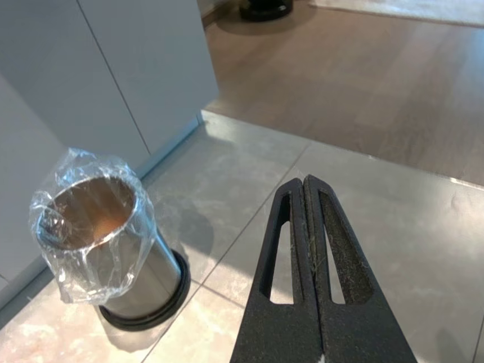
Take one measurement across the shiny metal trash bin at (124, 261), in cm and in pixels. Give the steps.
Real span ~ 36.0 cm
Edge pixels: (64, 190), (170, 315)
Span in pixels = sqrt((170 - 64)**2 + (315 - 190)**2) = 164 px
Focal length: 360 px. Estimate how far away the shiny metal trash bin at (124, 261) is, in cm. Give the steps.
Distance = focal length * real span / span in pixels = 360 * 36.0 / 164 = 79.0 cm
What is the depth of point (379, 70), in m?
1.43
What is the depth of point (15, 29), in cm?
67.7
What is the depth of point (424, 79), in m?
1.36
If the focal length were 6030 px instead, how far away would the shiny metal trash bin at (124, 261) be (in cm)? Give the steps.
Distance = focal length * real span / span in pixels = 6030 * 36.0 / 164 = 1323.7 cm
